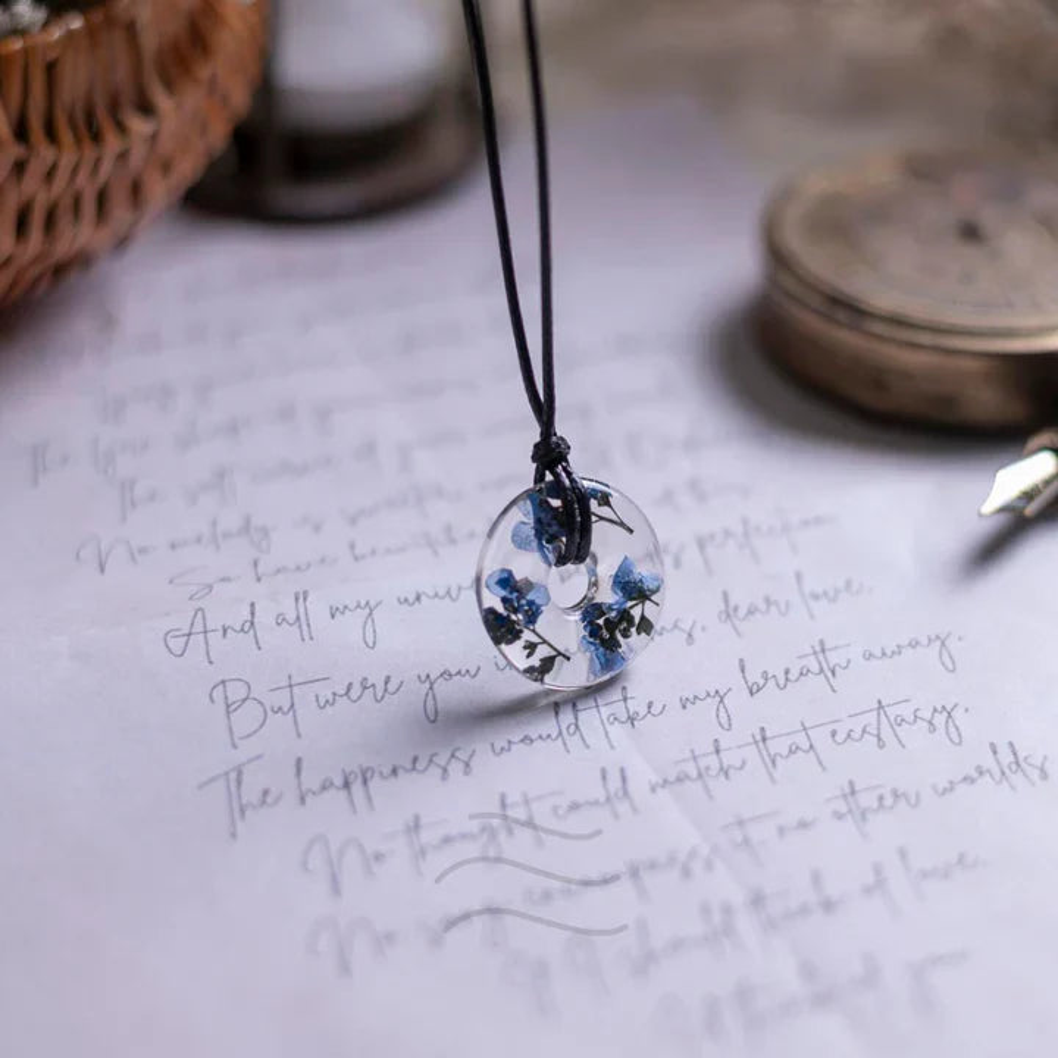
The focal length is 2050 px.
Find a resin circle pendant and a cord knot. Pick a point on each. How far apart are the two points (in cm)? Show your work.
Resin circle pendant: at (570, 597), depth: about 27.1 cm
Cord knot: at (566, 497), depth: about 26.4 cm
Offset across the image: about 1.3 cm
Depth offset = 27.1 - 26.4 = 0.7 cm
Distance = sqrt(offset across the image^2 + depth offset^2) = sqrt(1.3^2 + 0.7^2) = 1.5 cm
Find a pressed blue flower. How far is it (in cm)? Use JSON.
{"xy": [538, 528], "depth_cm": 26.5}
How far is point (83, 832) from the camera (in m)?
0.26
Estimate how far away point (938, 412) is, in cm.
31.6
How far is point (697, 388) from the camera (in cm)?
33.5
